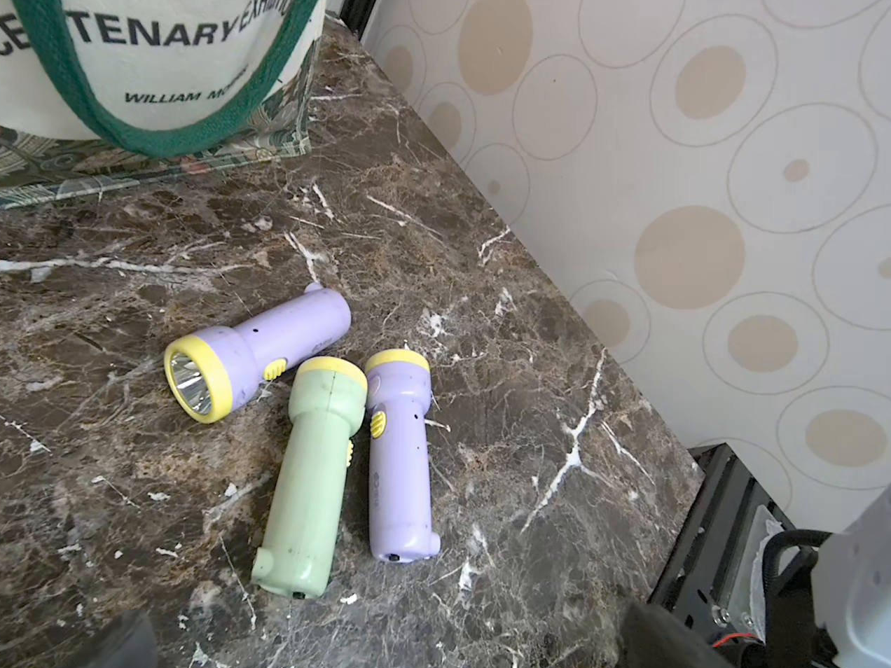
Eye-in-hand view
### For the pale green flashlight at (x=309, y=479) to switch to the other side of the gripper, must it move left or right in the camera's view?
Right

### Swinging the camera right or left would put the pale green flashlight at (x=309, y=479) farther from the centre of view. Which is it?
Right

